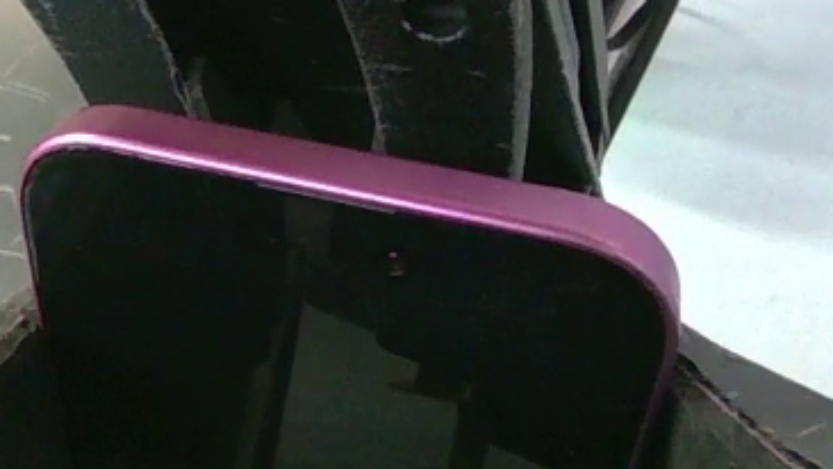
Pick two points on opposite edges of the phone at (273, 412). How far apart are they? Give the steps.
Actual size ≈ 6.8 cm
Opposite edges: (64, 412), (654, 412)
Size in the image = 654 − 64 = 590 px
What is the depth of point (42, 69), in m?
0.484
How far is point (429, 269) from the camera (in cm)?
9.6
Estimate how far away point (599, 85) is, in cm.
16.0
